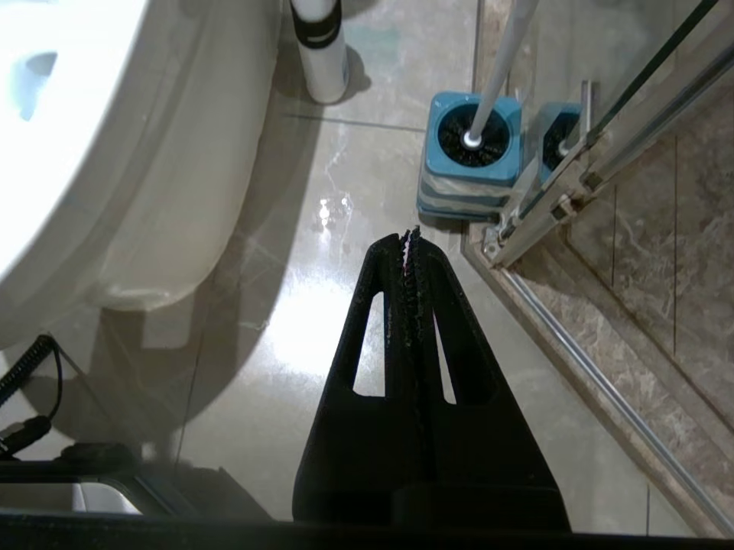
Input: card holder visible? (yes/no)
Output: No.
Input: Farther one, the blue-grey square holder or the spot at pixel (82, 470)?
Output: The blue-grey square holder is further.
